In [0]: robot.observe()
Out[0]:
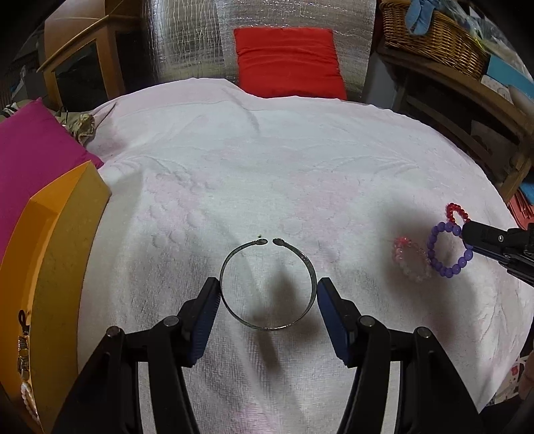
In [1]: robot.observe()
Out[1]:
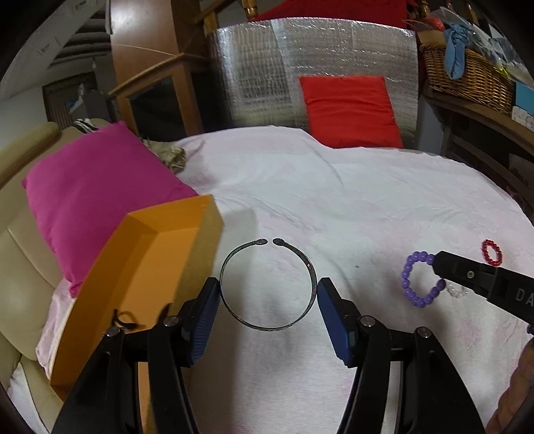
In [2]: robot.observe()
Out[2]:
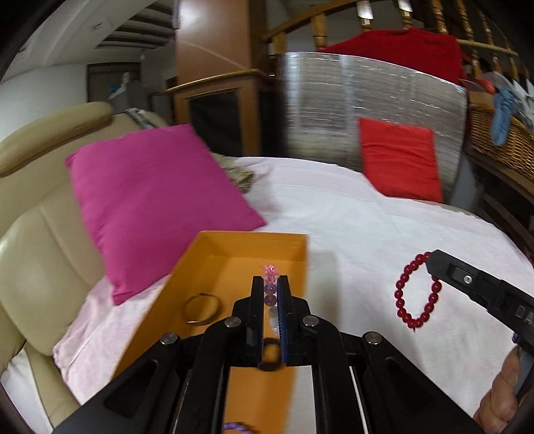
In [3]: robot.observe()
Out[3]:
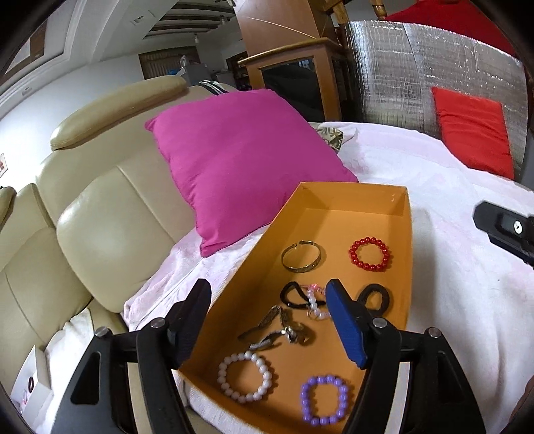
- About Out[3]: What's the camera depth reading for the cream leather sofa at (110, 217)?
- 13.6 inches
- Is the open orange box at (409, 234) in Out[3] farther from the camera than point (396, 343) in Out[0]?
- Yep
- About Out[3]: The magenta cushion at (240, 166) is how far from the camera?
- 13.9 inches
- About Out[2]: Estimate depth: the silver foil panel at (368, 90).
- 28.2 inches
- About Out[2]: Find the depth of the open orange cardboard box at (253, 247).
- 14.8 inches
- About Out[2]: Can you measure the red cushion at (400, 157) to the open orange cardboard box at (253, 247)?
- 30.5 inches
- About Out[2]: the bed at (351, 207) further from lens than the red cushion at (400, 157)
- Nope
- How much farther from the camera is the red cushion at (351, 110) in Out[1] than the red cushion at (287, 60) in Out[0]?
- 5.1 inches
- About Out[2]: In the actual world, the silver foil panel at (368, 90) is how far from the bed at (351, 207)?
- 26.3 inches
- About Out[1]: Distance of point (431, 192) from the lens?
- 13.4 inches
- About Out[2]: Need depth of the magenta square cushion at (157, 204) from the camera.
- 13.4 inches
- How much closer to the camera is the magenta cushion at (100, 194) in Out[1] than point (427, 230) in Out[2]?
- 4.7 inches
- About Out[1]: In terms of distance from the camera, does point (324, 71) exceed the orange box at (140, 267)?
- Yep
